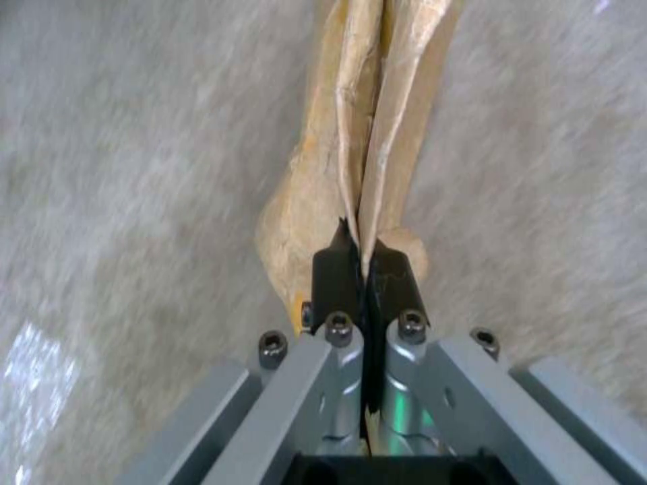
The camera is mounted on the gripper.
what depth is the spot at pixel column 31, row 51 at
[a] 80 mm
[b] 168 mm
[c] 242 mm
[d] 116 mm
[c] 242 mm
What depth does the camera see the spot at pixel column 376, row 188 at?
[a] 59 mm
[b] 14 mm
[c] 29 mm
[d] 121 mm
[d] 121 mm
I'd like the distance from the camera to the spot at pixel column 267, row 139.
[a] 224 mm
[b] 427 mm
[a] 224 mm
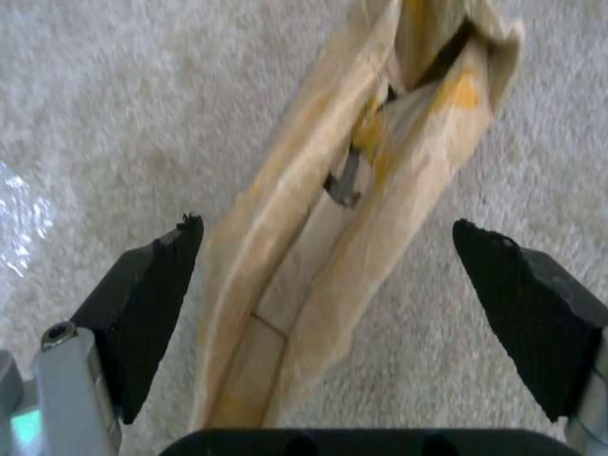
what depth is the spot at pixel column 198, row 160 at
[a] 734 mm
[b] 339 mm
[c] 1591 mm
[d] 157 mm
[d] 157 mm
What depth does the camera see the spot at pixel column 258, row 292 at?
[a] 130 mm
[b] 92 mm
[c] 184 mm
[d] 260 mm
[a] 130 mm
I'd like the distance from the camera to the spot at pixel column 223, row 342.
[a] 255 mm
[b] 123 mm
[b] 123 mm
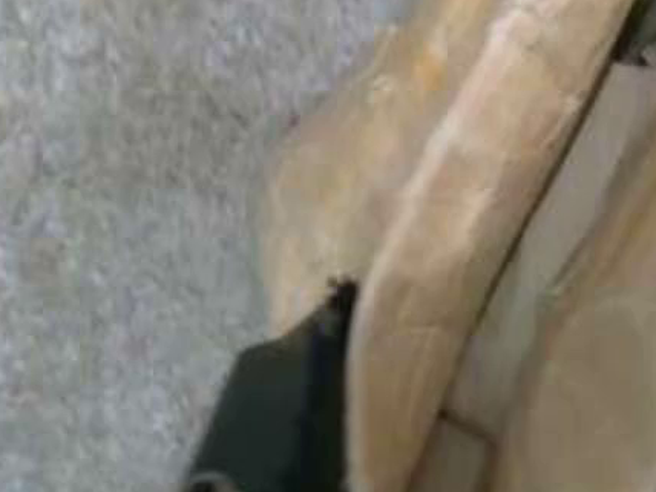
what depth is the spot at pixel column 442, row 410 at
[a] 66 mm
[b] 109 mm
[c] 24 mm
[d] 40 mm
[b] 109 mm
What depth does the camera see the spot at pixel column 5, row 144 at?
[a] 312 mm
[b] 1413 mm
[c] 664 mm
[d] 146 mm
[d] 146 mm
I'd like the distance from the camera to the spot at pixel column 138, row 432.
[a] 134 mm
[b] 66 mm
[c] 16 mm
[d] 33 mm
[a] 134 mm
